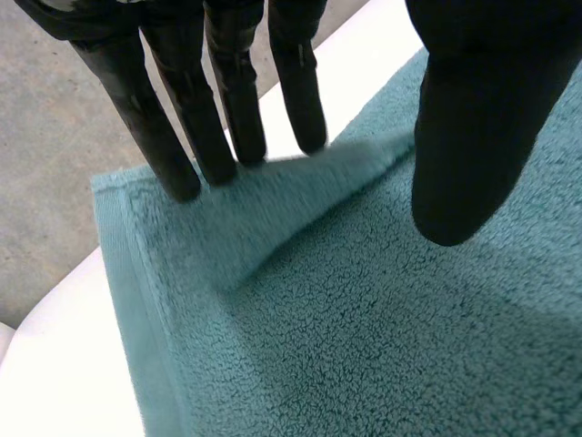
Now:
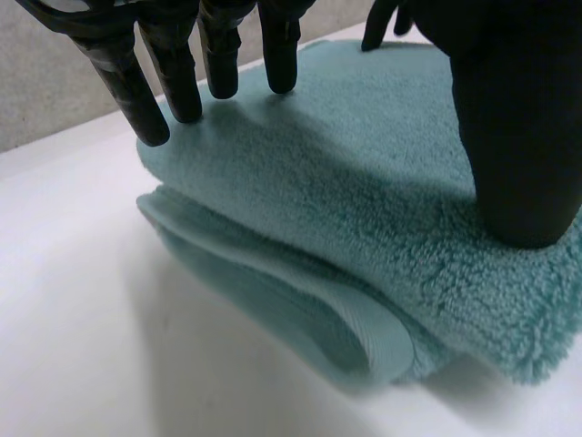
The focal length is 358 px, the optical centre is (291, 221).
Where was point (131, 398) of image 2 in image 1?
out of view
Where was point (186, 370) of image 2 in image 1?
out of view
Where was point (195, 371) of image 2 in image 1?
out of view
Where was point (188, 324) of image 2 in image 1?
out of view
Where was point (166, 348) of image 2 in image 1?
out of view
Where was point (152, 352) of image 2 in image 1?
out of view
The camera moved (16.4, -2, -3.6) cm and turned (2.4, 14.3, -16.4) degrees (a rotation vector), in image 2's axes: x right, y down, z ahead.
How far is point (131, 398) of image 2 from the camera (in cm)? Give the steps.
In image 1: out of view, so can't triangulate
Depth ≈ 18.2 cm
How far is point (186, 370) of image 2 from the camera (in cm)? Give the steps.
In image 1: out of view, so can't triangulate
Depth ≈ 19.1 cm
